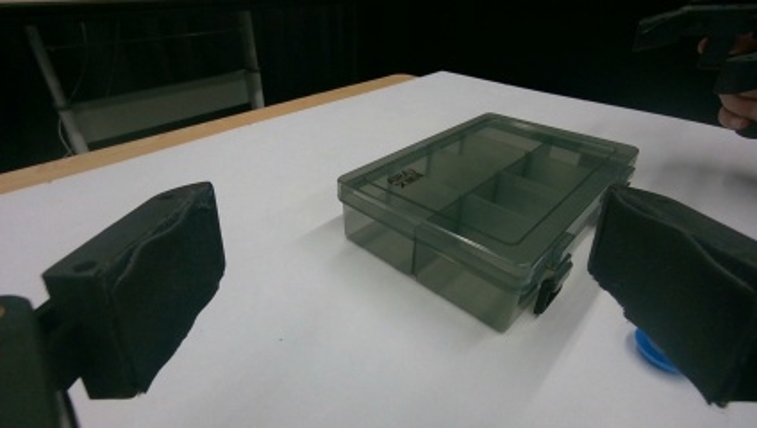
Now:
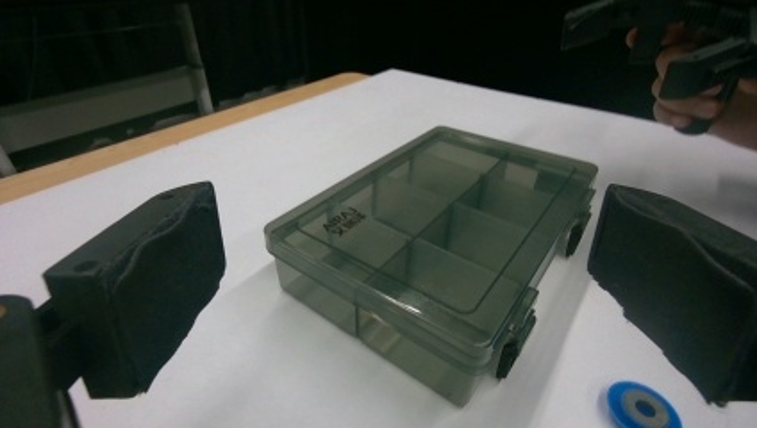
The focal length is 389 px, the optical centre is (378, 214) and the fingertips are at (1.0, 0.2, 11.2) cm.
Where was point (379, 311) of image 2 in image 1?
[435, 243]
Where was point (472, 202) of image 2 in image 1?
[517, 172]
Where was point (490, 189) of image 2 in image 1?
[534, 163]
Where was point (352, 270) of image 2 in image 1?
[414, 211]
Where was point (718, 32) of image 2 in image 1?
out of view
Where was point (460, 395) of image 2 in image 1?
[501, 322]
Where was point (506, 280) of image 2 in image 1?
[545, 226]
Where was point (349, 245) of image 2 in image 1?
[410, 194]
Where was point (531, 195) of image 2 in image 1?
[572, 169]
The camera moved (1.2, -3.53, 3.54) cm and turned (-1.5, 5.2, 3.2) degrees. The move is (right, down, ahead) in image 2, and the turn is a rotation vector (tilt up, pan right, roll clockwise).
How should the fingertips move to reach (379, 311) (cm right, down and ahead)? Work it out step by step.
Match in image 1: (435, 243)
Lens distortion: small
Without the rotation = (435, 243) rotated by (1.5, -5.2, -3.2) degrees = (400, 230)
Parallax in y = 230 − 311 = -81 px
Pixels from centre = 230 − 214 = 16 px
Depth = (focal length × move down − pixels from centre × move ahead) / parallax = (389 × (-3.53) − 16 × 3.54) / (-81) = (-1373.17 − 56.64) / (-81) = -1429.81 / (-81) = 17.7 cm
Right of the camera = (x − centre x) × depth / focal length = (379 − 378) × 17.7 / 389 = 0.0 cm
Down from the camera = (y − centre y) × depth / focal length = (311 − 214) × 17.7 / 389 = 4.4 cm
From the fingertips = (right, down, depth) − fingertips = (0.0, 4.4, 17.7) − (1.0, 0.2, 11.2) = (-1.0, 4.2, 6.5) cm
Between the fingers? no
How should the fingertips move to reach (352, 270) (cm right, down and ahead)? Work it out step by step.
Match in image 1: (414, 211)
Lens distortion: small
Without the rotation = (414, 211) rotated by (1.5, -5.2, -3.2) degrees = (378, 200)
Parallax in y = 200 − 270 = -70 px
Pixels from centre = 200 − 214 = -14 px
Depth = (focal length × move down − pixels from centre × move ahead) / parallax = (389 × (-3.53) − (-14) × 3.54) / (-70) = (-1373.17 − (-49.56)) / (-70) = -1323.61 / (-70) = 18.9 cm
Right of the camera = (x − centre x) × depth / focal length = (352 − 378) × 18.9 / 389 = -1.3 cm
Down from the camera = (y − centre y) × depth / focal length = (270 − 214) × 18.9 / 389 = 2.7 cm
From the fingertips = (right, down, depth) − fingertips = (-1.3, 2.7, 18.9) − (1.0, 0.2, 11.2) = (-2.3, 2.5, 7.7) cm
Between the fingers? no
